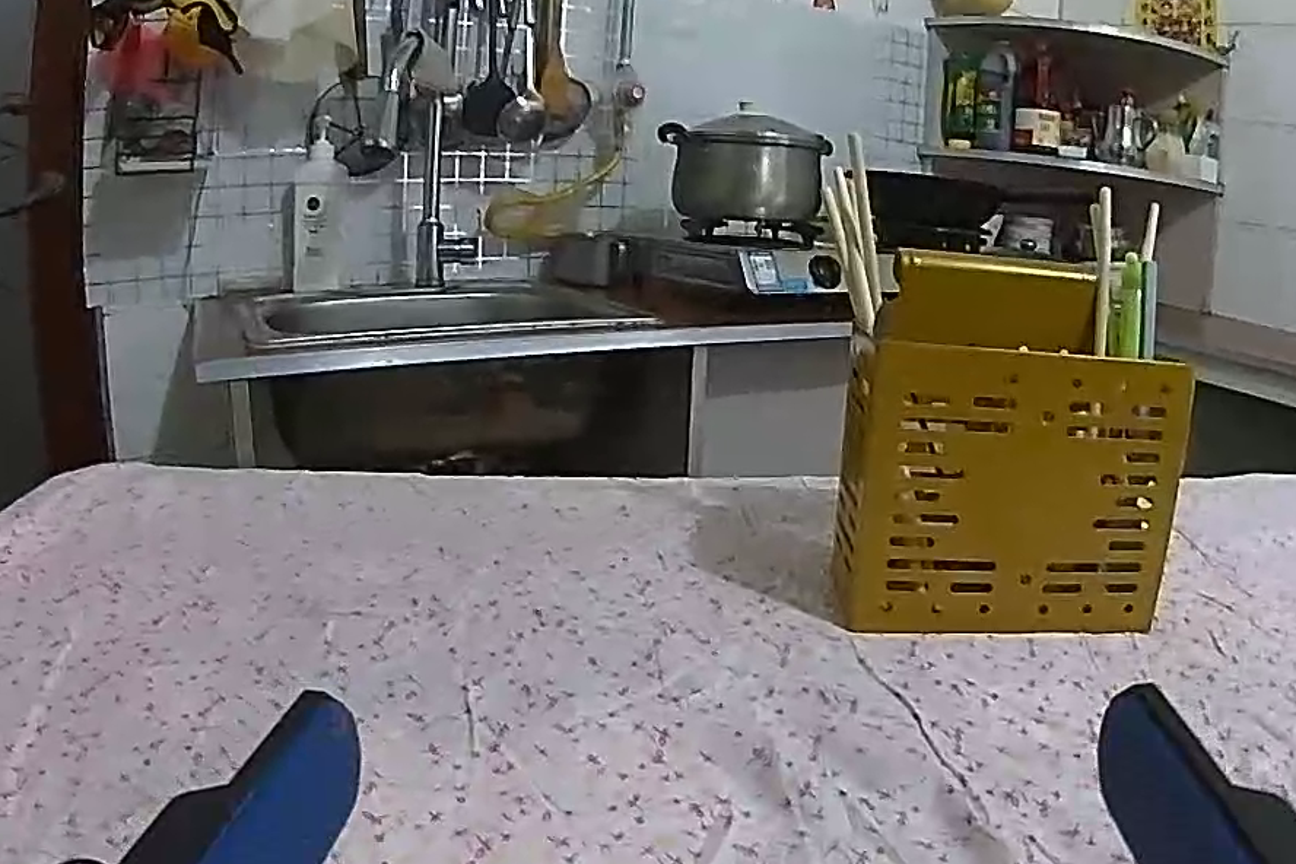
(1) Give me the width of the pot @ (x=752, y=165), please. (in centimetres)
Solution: 23 cm.
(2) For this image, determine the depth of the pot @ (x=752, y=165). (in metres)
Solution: 1.33 m.
